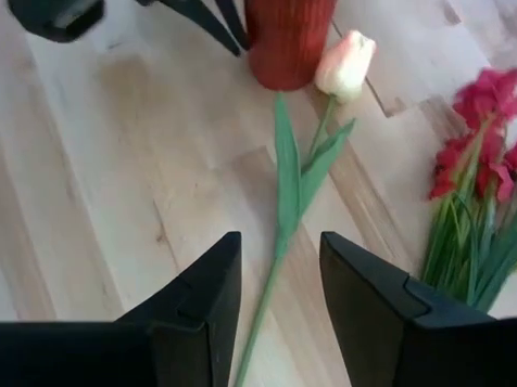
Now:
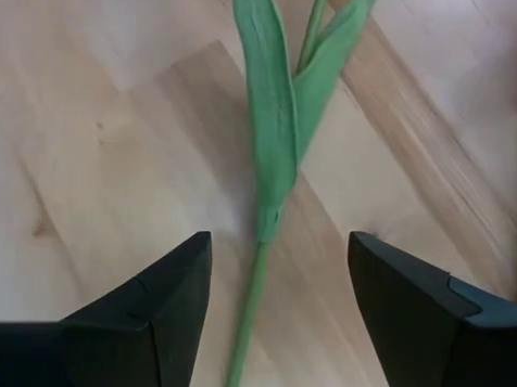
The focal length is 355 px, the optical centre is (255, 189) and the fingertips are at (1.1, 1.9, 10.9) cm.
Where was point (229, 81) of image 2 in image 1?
[268, 169]
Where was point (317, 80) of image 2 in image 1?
[315, 177]
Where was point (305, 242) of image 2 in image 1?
[300, 261]
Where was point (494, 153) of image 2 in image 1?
[405, 222]
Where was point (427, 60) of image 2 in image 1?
[375, 167]
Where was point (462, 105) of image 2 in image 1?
[391, 194]
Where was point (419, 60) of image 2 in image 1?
[371, 167]
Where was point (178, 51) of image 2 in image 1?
[242, 149]
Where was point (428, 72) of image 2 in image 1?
[375, 174]
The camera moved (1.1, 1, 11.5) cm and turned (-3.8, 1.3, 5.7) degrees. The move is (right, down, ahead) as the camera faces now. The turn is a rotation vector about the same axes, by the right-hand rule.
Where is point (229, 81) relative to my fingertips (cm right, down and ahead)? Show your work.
Same point in image 1: (268, 169)
Lens distortion: small
Without the rotation = (268, 169) rotated by (3.8, -1.3, -5.7) degrees = (257, 145)
Disparity in y = 145 − 81 = 64 px
Pixels from centre = 145 − 189 = -44 px
Depth = (focal length × move down − pixels from centre × move ahead) ÷ disparity = (355 × 1 − (-44) × 11.5) ÷ 64 = (355 − (-506)) ÷ 64 = 861 ÷ 64 = 13.5 cm
Right of the camera = (x − centre x) × depth ÷ focal length = (229 − 255) × 13.5 ÷ 355 = -1.0 cm
Down from the camera = (y − centre y) × depth ÷ focal length = (81 − 189) × 13.5 ÷ 355 = -4.1 cm
From the fingertips = (right, down, depth) − fingertips = (-1.0, -4.1, 13.5) − (1.1, 1.9, 10.9) = (-2.1, -6.0, 2.6) cm
Between the fingers? no
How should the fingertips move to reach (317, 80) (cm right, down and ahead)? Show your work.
Same point in image 1: (315, 177)
Lens distortion: small
Without the rotation = (315, 177) rotated by (3.8, -1.3, -5.7) degrees = (304, 148)
Disparity in y = 148 − 80 = 68 px
Pixels from centre = 148 − 189 = -41 px
Depth = (focal length × move down − pixels from centre × move ahead) ÷ disparity = (355 × 1 − (-41) × 11.5) ÷ 68 = (355 − (-471.5)) ÷ 68 = 826.5 ÷ 68 = 12.2 cm
Right of the camera = (x − centre x) × depth ÷ focal length = (317 − 255) × 12.2 ÷ 355 = 2.1 cm
Down from the camera = (y − centre y) × depth ÷ focal length = (80 − 189) × 12.2 ÷ 355 = -3.7 cm
From the fingertips = (right, down, depth) − fingertips = (2.1, -3.7, 12.2) − (1.1, 1.9, 10.9) = (1.0, -5.6, 1.3) cm
Between the fingers? no
